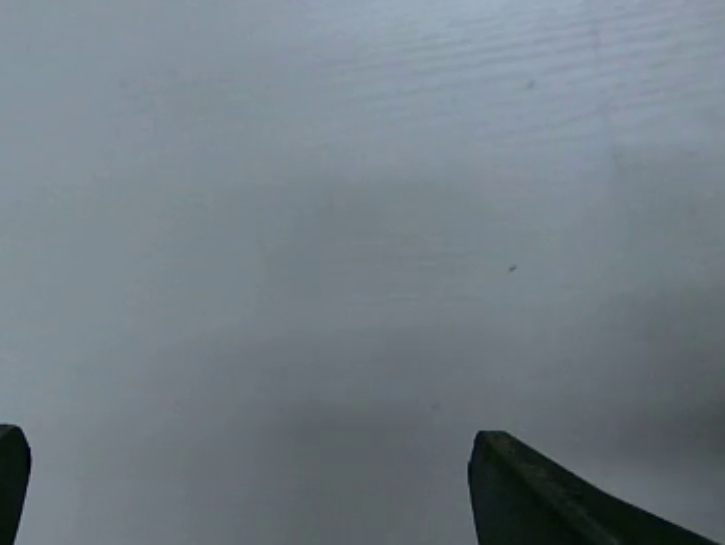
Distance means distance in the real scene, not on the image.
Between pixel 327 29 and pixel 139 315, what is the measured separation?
0.133 metres

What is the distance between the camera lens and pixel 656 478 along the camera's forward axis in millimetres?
312

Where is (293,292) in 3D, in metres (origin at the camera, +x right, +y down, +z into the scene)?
(-0.028, 0.008, 0.317)

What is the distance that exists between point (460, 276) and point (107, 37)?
16.4cm

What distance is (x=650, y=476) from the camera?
0.313 m

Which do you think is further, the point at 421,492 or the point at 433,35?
the point at 421,492

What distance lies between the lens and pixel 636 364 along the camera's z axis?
1.011 ft

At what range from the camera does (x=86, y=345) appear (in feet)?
1.078

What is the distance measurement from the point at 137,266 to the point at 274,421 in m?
0.085

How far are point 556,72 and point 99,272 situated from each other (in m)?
0.191

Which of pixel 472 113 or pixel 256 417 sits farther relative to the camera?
pixel 256 417

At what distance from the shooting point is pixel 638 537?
92 millimetres

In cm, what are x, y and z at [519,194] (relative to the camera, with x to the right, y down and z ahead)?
(5.6, -2.7, 30.4)

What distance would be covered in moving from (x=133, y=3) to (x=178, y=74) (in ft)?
0.103

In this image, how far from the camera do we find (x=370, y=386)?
0.319 m

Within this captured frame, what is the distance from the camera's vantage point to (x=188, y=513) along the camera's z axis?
0.334 metres

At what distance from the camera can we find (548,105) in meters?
0.300

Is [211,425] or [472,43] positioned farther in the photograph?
[211,425]

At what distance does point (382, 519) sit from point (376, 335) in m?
0.078

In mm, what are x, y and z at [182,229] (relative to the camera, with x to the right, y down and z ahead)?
(-72, -17, 318)

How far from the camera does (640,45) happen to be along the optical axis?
295mm
